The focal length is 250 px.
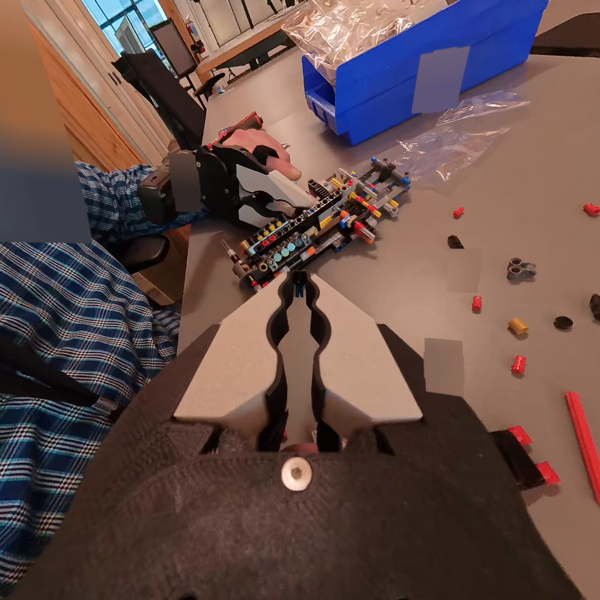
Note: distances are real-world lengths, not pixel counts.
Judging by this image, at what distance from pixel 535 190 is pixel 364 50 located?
0.30 metres

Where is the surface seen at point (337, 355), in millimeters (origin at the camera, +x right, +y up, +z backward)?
(12, -18, -81)

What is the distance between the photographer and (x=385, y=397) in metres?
0.07

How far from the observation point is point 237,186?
30.5cm

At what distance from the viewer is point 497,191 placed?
237mm

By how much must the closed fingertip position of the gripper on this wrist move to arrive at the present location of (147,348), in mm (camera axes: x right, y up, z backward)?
(-158, -65, -109)

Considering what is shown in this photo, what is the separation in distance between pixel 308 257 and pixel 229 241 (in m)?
0.15

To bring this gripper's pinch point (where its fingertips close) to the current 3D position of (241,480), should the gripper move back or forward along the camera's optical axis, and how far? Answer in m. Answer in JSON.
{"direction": "back", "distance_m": 0.104}

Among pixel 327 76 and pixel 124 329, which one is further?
pixel 327 76

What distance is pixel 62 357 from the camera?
7.93 inches

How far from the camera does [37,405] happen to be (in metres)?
0.17

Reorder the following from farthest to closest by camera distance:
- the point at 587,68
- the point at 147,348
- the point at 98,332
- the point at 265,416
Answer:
the point at 587,68 → the point at 147,348 → the point at 98,332 → the point at 265,416

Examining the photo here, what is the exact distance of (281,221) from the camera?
0.846ft

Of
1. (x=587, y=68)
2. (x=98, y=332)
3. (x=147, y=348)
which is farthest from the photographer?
(x=587, y=68)

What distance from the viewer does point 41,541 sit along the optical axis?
155mm

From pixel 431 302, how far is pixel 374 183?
6.51 inches

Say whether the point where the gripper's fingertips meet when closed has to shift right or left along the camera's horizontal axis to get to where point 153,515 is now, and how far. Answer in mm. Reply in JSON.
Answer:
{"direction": "left", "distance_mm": 26}

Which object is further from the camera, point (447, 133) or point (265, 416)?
point (447, 133)

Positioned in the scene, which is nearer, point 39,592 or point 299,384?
point 39,592

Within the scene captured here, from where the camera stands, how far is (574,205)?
199 mm

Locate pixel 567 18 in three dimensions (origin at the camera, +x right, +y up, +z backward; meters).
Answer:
(0.418, 0.438, -0.392)

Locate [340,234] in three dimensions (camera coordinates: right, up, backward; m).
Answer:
(0.043, 0.069, -0.265)

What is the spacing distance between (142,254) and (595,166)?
0.55 meters

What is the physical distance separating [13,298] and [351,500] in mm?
270

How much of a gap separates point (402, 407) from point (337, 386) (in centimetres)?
1.7

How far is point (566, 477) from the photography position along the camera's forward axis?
118mm

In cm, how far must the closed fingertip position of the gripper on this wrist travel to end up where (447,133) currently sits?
31.7
